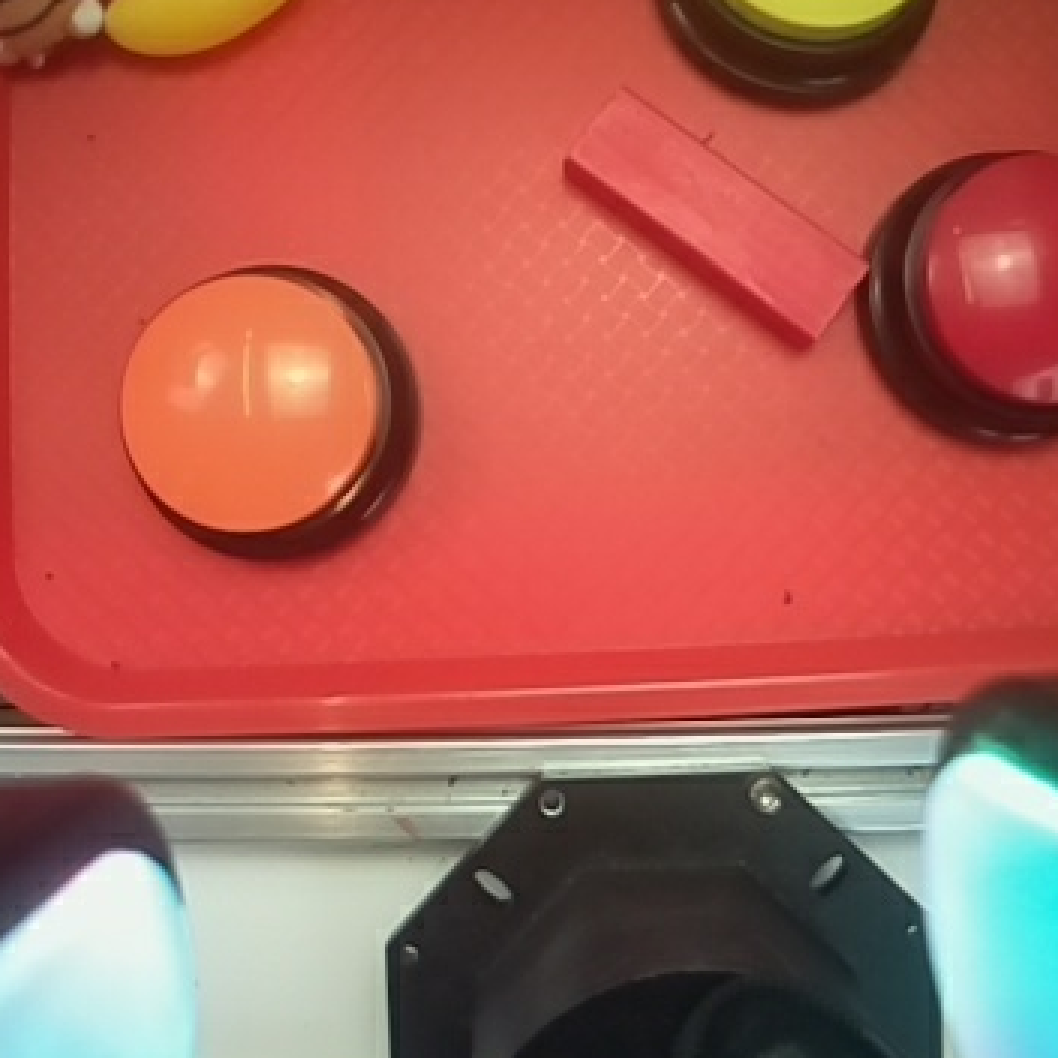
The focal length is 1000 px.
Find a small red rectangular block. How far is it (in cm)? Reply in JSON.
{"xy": [716, 214], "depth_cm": 29.0}
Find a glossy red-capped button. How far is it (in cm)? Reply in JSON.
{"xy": [1038, 284], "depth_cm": 27.0}
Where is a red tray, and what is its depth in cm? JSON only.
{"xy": [557, 593], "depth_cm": 29.8}
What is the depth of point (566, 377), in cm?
30.0
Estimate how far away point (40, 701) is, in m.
0.29
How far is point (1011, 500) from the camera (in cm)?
29.8
